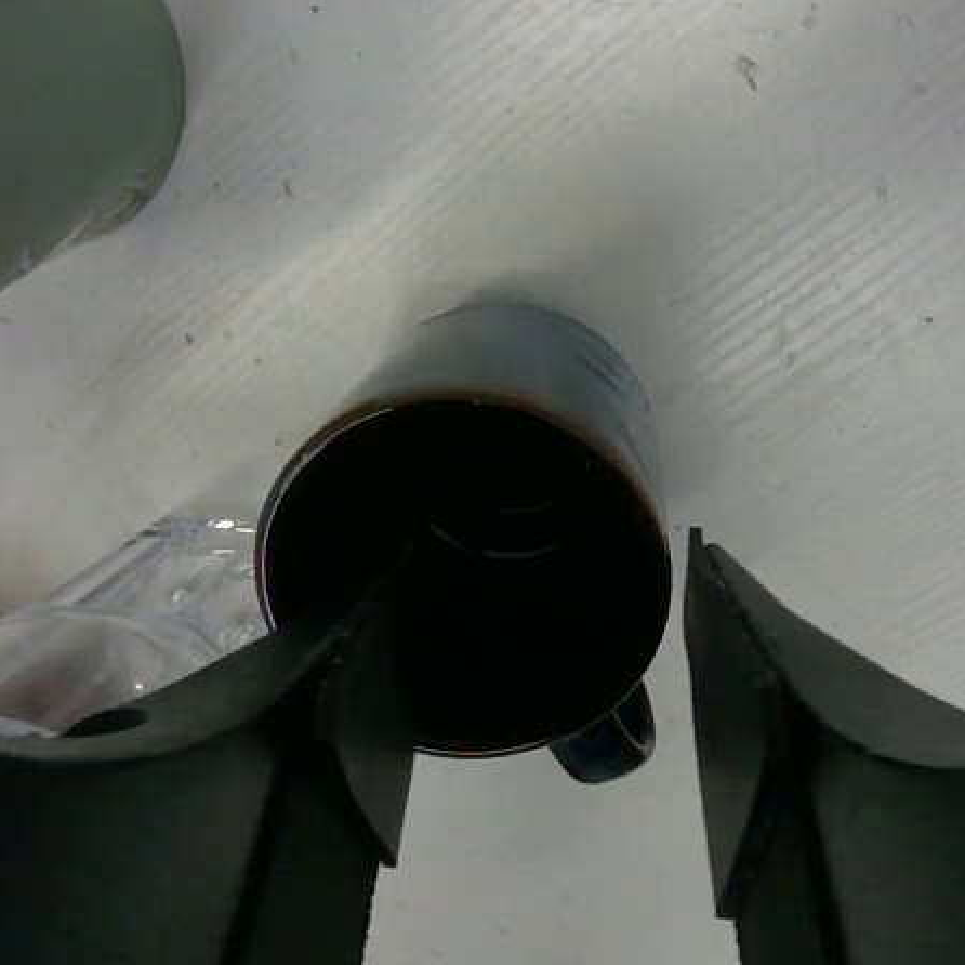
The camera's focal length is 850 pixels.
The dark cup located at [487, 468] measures 6.0 centimetres across.
